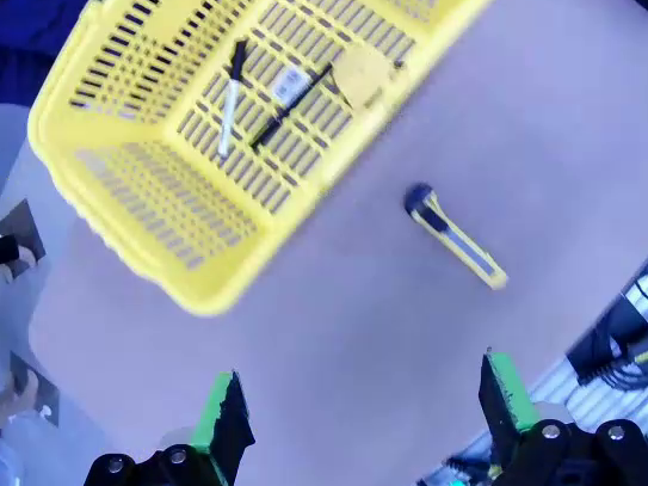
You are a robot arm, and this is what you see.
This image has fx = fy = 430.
[INFO] measured depth of point (353, 410): 51 centimeters
[INFO] range to the thin black pen at (289, 108): 45 centimeters
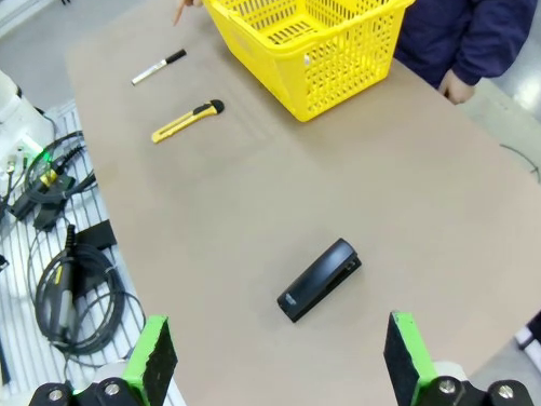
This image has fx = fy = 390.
[INFO] measured depth of point (90, 26): 283 centimeters
[INFO] range to the black stapler at (320, 279): 46 centimeters
